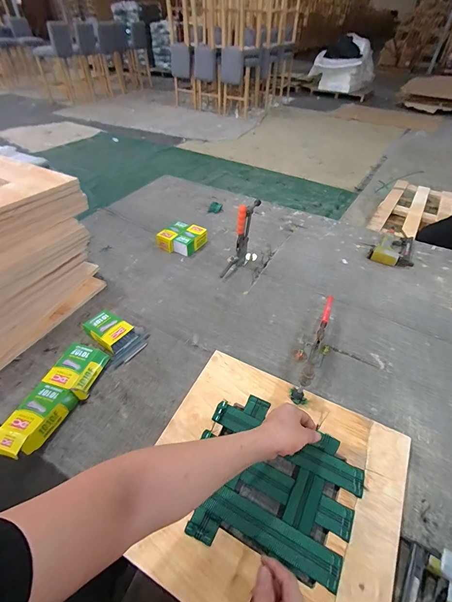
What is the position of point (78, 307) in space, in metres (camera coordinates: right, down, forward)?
(-0.415, 0.017, 0.836)

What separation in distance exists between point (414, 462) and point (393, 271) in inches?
24.79

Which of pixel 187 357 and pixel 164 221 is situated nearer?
pixel 187 357

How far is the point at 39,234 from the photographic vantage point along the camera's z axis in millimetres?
688

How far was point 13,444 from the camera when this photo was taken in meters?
0.535

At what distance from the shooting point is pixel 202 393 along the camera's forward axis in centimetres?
64.4

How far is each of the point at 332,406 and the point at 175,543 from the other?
0.381m

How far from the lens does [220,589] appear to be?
425 mm

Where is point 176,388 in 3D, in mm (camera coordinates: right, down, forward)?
(-111, 197, 666)

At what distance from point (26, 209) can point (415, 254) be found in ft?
3.944

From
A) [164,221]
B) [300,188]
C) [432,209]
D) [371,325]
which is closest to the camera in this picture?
[371,325]

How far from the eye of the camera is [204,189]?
1425mm

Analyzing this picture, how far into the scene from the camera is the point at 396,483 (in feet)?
1.732

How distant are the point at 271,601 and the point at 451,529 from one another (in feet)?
1.115

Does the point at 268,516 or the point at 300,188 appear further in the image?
the point at 300,188

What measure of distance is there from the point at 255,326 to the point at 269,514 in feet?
1.386

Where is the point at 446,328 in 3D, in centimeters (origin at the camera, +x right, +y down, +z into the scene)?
(61.3, 7.6, 82.3)

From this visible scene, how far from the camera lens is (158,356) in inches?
28.89

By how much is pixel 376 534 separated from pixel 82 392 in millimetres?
598

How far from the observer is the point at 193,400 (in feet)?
2.079

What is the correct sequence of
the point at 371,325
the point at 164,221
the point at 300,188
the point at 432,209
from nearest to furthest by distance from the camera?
the point at 371,325 < the point at 164,221 < the point at 432,209 < the point at 300,188

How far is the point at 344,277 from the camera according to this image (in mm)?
972

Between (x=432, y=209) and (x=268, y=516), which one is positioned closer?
(x=268, y=516)
